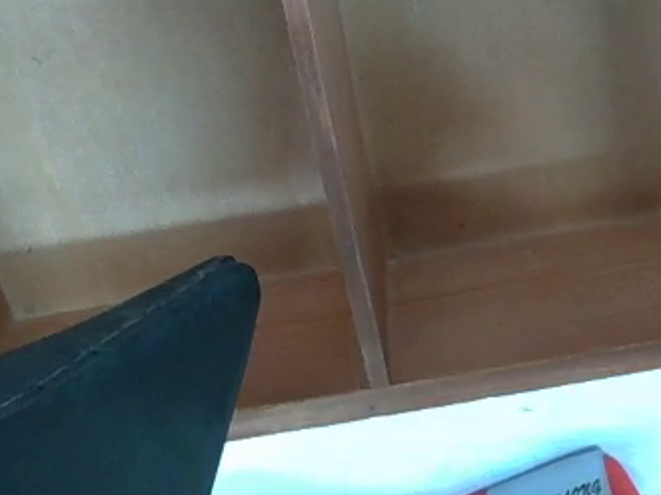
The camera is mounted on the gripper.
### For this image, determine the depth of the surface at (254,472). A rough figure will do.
It's 0.23 m away.

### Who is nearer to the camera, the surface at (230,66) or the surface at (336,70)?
The surface at (336,70) is in front.

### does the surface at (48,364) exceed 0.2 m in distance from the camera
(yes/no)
no

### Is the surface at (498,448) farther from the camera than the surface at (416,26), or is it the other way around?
The surface at (498,448) is further.

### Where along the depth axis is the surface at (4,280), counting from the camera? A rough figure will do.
Estimated at 0.21 m.

